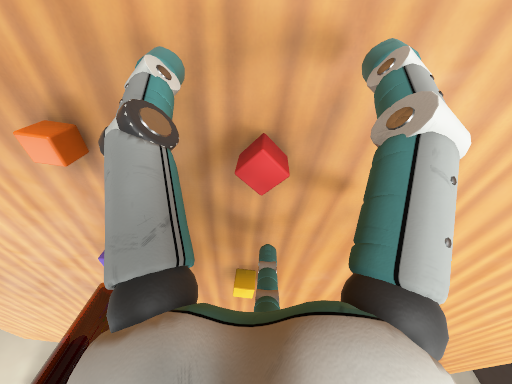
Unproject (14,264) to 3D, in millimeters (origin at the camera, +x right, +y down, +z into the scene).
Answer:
(-418, 126, 324)

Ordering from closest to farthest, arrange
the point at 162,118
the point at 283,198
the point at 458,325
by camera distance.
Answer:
the point at 162,118
the point at 283,198
the point at 458,325

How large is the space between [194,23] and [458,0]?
14.0 centimetres

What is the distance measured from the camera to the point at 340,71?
0.118 metres

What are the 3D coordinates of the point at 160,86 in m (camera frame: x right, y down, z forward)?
(-0.036, -0.040, 0.071)

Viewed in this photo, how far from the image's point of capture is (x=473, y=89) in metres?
0.120

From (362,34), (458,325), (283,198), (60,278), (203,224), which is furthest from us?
(458,325)

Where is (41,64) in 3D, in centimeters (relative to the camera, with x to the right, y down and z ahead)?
(-14.5, -8.6, 12.7)

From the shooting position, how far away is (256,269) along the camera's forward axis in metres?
0.283

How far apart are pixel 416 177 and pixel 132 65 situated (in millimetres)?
164

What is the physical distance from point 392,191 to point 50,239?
398 mm

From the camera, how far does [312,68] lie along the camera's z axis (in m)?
0.118

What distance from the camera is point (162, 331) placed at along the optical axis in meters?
0.033

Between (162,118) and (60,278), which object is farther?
(60,278)

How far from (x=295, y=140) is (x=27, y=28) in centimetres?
18.4

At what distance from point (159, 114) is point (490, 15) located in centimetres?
17.3

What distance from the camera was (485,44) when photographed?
10.6 cm

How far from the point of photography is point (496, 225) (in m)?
0.194

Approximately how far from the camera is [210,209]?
0.676 ft

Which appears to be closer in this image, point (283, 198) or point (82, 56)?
point (82, 56)

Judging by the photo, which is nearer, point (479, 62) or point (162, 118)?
point (162, 118)

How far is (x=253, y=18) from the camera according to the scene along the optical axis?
0.346ft

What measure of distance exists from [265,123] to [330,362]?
13.9cm
